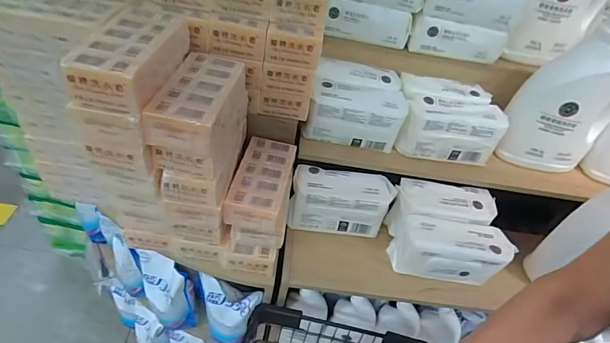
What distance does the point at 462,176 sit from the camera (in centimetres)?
77.3

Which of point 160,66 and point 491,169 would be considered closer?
point 160,66

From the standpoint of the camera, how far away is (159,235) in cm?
65.0

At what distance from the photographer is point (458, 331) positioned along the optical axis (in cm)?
75.9

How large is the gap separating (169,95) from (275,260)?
0.322 meters

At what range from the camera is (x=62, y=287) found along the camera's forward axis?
4.433 ft

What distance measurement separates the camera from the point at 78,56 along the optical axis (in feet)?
1.432

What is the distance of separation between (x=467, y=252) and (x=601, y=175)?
1.351ft

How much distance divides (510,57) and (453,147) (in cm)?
26.0

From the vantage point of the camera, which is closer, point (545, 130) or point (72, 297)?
point (545, 130)

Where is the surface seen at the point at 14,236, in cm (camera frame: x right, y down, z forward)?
(-115.6, 26.0, 151.5)

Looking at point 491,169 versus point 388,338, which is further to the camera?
point 491,169

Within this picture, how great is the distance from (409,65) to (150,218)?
0.592m

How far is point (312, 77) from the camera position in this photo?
2.052 ft

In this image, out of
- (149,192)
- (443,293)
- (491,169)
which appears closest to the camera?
(149,192)

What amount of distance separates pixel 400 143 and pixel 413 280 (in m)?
0.262

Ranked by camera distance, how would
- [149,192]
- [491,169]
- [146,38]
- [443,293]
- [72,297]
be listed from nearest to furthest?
[146,38]
[149,192]
[443,293]
[491,169]
[72,297]

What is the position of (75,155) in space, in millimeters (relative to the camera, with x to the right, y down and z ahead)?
(-396, -27, 656)

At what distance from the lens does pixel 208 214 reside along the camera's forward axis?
57.6cm

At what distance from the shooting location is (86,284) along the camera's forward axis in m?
1.366

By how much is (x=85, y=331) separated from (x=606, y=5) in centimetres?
168.0

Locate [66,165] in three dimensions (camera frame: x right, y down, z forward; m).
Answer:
(-0.420, -0.010, 0.669)

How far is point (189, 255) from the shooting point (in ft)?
2.176
